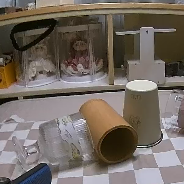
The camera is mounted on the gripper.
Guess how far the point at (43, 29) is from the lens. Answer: 0.836 m
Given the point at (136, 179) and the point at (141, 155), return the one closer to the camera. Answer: the point at (136, 179)
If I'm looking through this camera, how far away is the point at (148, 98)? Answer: 0.379 m
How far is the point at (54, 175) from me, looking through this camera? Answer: 0.344 m
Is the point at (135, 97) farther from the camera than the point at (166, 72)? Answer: no
